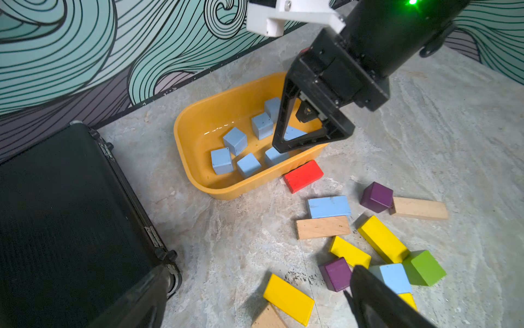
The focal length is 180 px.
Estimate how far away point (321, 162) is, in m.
0.332
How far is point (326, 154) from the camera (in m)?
0.339
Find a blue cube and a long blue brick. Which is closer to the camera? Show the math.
Blue cube: pixel (394, 276), depth ~ 22.6 cm
Long blue brick: pixel (329, 206), depth ~ 28.1 cm
Comparison: 22.6 < 28.1
Closer: blue cube
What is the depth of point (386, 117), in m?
0.374
